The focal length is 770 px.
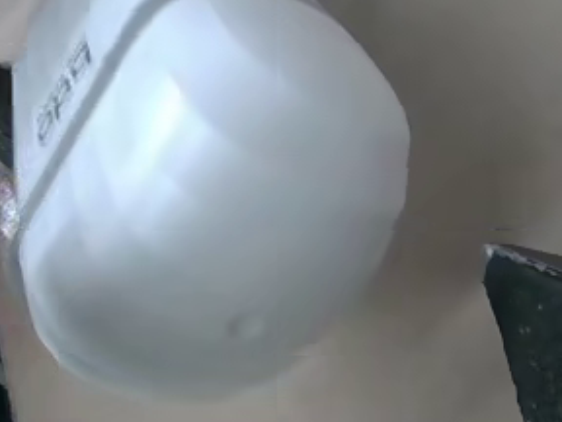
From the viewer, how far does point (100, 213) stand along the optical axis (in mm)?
111

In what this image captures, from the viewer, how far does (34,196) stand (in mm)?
126

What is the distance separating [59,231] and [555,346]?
0.07 meters

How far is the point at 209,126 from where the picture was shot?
0.10m

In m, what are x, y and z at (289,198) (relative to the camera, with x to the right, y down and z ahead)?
(0.001, -0.002, 0.106)

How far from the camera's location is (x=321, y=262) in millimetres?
112

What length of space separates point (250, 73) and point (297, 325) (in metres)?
0.04

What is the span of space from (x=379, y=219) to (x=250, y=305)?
0.073 ft

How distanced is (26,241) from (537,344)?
3.12 inches

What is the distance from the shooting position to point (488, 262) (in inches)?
4.11

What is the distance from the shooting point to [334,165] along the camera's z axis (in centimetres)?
10.8

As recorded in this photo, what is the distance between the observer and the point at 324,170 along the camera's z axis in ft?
0.35

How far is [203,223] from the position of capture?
105mm

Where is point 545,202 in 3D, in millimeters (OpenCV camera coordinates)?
(48, -2, 151)

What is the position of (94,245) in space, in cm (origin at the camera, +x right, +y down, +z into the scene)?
(-2.8, 0.5, 11.2)

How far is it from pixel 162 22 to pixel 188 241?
0.03 metres

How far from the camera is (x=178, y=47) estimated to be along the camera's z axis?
110mm
